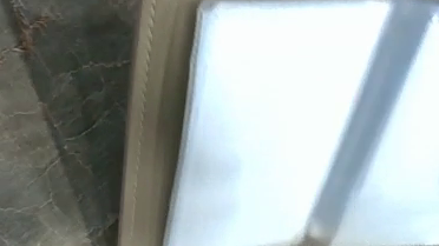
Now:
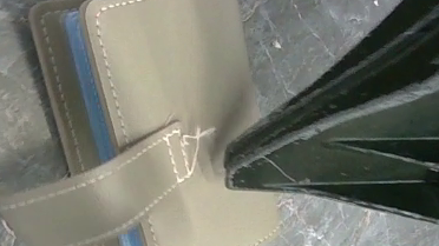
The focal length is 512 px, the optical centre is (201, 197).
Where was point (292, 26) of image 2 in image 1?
hidden
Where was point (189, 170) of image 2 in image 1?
moved
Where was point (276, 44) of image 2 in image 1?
hidden
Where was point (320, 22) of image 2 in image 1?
hidden
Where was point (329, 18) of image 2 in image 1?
hidden
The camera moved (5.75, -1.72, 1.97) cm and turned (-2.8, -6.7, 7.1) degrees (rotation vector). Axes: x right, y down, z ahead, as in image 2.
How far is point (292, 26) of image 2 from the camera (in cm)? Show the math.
Same point in image 1: hidden, so can't triangulate
Depth ≈ 22.4 cm
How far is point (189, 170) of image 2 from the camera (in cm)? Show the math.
Same point in image 1: it moved, so can't triangulate
Depth ≈ 17.3 cm
